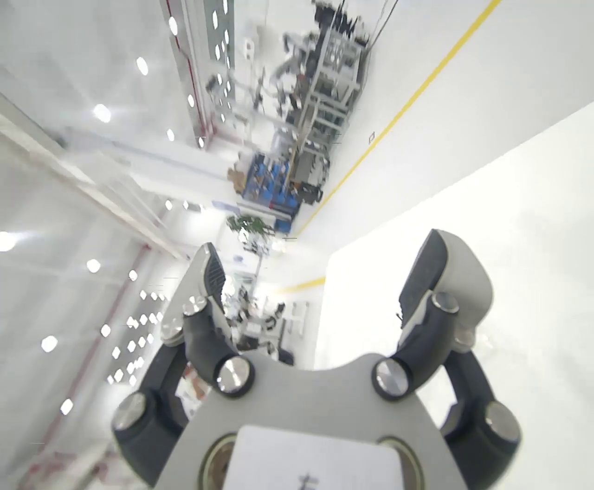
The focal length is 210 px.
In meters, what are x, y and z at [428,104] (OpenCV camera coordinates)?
(0.925, -1.014, 1.681)

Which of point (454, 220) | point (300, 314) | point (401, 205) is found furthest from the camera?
point (300, 314)

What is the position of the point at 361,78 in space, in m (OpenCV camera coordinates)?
(0.824, -2.649, 3.629)

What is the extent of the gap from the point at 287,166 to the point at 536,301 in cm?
465.7

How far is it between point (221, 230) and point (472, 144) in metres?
6.593

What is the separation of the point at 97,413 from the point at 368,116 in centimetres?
843.5

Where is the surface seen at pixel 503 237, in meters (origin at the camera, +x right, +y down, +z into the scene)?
(0.260, 0.012, 0.285)

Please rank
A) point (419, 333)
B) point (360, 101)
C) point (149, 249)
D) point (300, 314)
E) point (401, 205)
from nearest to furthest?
point (419, 333) < point (401, 205) < point (300, 314) < point (360, 101) < point (149, 249)

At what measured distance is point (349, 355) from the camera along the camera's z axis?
0.538 m

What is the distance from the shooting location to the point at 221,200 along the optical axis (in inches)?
187.45

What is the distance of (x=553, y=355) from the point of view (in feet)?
0.686

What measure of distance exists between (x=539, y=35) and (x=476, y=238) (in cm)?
146.9

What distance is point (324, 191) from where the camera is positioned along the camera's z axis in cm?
394.0

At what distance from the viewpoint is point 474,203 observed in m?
0.337

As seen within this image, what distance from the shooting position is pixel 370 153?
247.4 centimetres

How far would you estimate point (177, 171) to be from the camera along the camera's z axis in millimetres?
4551

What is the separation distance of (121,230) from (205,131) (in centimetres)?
357.2

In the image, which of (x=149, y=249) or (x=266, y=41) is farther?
(x=149, y=249)

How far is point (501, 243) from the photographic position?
28.5 centimetres

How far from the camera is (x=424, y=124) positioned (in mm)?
1652

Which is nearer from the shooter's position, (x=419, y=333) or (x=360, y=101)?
(x=419, y=333)

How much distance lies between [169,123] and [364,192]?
5860 millimetres

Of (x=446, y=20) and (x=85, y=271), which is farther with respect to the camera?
(x=85, y=271)
